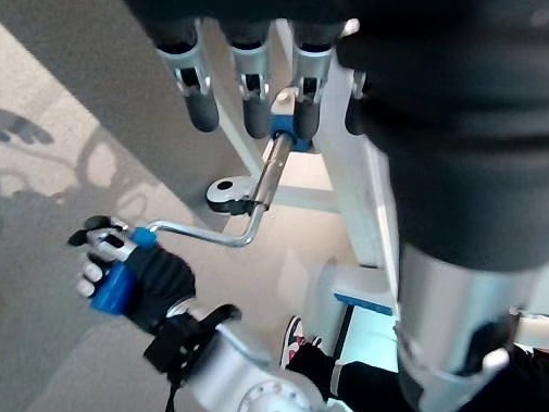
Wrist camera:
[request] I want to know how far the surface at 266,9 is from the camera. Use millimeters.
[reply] Maybe 71 mm.
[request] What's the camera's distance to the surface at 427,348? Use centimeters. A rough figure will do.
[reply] Somewhere near 8 cm.
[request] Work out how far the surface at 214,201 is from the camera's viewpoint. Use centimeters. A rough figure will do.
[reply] Estimated at 71 cm.
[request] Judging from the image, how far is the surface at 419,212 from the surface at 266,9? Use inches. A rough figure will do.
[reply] Roughly 2 in in a straight line.
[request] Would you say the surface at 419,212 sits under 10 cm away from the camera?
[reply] Yes.
